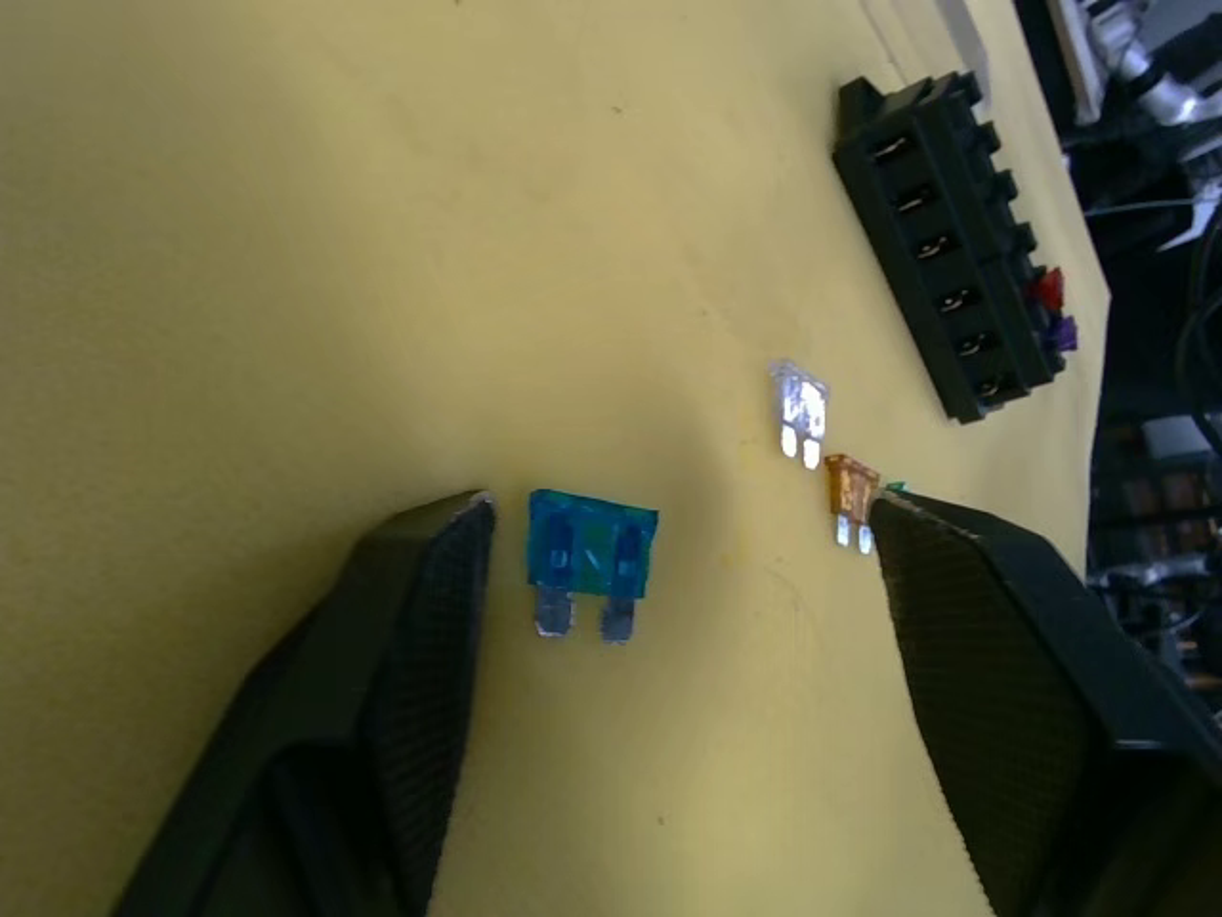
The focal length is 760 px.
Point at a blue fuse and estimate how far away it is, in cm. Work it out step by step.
Location: (590, 560)
Endpoints: (527, 559), (646, 581)
Apparent span = sqrt((646 - 527)^2 + (581 - 559)^2) = 121 px
True span: about 1.7 cm
Distance = focal length * true span / apparent span = 760 * 1.7 / 121 = 10.7 cm
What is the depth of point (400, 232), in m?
0.09
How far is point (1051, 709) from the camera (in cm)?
5.9
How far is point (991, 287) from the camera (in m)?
0.21
